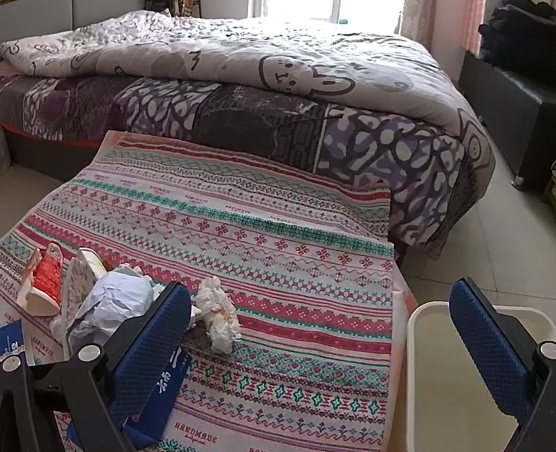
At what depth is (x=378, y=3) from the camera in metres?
1.991

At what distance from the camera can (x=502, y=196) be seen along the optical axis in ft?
3.274

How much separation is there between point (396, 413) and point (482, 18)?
6.802 feet

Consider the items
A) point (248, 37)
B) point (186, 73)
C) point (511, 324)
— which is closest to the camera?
point (511, 324)

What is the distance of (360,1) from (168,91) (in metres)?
2.155

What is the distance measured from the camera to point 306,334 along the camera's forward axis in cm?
33.3

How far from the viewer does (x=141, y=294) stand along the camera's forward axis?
0.280 m

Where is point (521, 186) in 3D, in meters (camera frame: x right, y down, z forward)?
(0.974, -0.142, 1.030)

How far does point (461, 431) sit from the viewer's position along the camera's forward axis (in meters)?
0.394

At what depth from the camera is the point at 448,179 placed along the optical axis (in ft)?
1.731

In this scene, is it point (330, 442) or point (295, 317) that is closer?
point (330, 442)

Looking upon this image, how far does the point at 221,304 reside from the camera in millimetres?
330

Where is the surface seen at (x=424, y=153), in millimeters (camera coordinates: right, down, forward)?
(257, -126, 520)

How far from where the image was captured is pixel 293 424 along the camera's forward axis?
10.13 inches

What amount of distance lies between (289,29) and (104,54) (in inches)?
36.60

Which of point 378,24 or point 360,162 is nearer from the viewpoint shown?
point 360,162

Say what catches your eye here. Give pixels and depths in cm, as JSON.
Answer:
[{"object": "crumpled trash", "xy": [220, 315], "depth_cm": 32.2}]

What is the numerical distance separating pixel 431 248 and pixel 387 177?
169 mm
